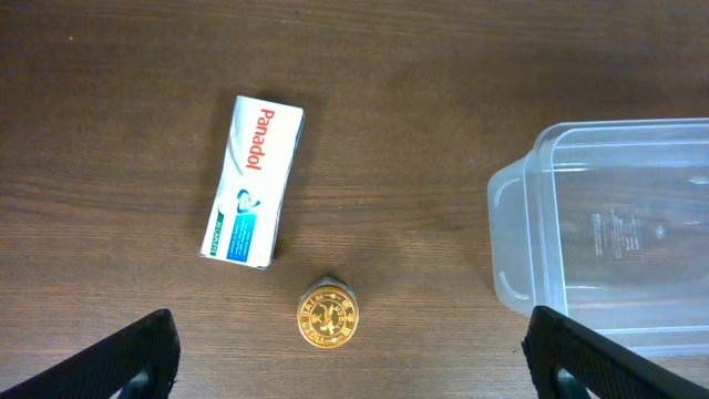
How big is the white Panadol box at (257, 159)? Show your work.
Actual size ~ 12.0 cm
Opposite edges: (234, 262), (271, 102)
Apparent size = sqrt((271 - 234)**2 + (262 - 102)**2) = 164 px
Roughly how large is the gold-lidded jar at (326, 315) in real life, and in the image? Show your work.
Actual size ~ 4.1 cm
Opposite edges: (304, 338), (351, 292)
Apparent size = sqrt((351 - 304)**2 + (338 - 292)**2) = 66 px
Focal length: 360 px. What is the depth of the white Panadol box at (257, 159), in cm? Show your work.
Depth = focal length * actual size / apparent size = 360 * 12.0 / 164 = 26.3 cm
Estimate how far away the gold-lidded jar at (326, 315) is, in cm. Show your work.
Depth = focal length * actual size / apparent size = 360 * 4.1 / 66 = 22.4 cm
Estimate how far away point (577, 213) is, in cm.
30.5
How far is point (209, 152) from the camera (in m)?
0.29
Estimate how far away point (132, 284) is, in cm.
27.5
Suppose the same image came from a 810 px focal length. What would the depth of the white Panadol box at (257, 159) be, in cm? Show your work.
Depth = focal length * actual size / apparent size = 810 * 12.0 / 164 = 59.3 cm
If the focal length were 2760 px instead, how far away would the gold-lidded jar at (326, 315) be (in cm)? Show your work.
Depth = focal length * actual size / apparent size = 2760 * 4.1 / 66 = 171.5 cm
